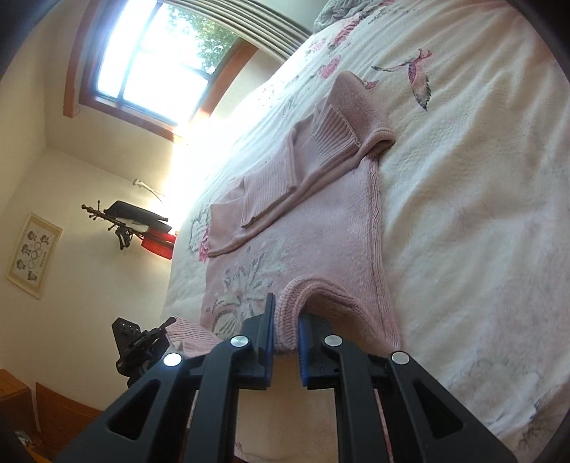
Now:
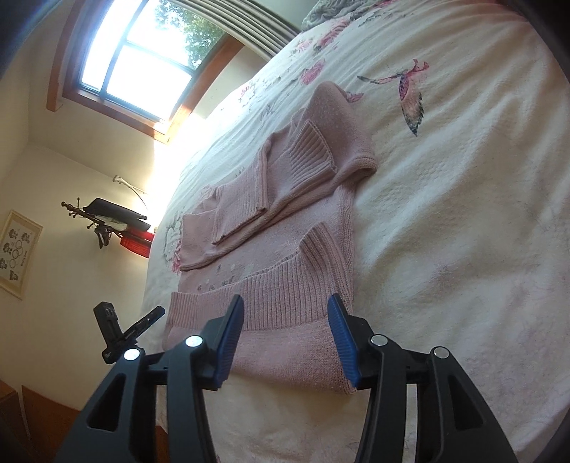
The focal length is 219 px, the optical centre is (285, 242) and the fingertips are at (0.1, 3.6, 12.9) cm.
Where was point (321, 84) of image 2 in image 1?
[340, 73]
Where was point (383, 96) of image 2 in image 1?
[395, 81]
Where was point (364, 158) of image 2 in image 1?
[384, 131]
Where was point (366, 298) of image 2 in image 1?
[396, 245]
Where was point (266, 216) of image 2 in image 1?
[296, 193]
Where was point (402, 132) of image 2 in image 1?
[414, 109]
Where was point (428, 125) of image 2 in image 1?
[435, 101]
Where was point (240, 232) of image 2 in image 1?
[270, 212]
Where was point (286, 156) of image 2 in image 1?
[312, 139]
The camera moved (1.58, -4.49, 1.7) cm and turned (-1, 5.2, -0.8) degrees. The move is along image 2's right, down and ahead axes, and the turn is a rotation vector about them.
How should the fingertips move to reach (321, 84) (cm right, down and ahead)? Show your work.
In image 1: (340, 73)
Lens distortion: too large to triangulate
Depth ≈ 22.7 cm
Right of the camera ≈ 4.7 cm
Down from the camera ≈ -20.4 cm
From the fingertips = (right, down, depth) - fingertips = (4.7, -20.4, 22.7) - (0.1, 3.6, 12.9) = (4.6, -24.0, 9.8) cm
Between the fingers? no
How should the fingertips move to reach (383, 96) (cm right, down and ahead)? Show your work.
In image 1: (395, 81)
Lens distortion: too large to triangulate
Depth ≈ 19.8 cm
Right of the camera ≈ 11.6 cm
Down from the camera ≈ -17.3 cm
From the fingertips = (right, down, depth) - fingertips = (11.6, -17.3, 19.8) - (0.1, 3.6, 12.9) = (11.5, -20.9, 6.9) cm
Between the fingers? no
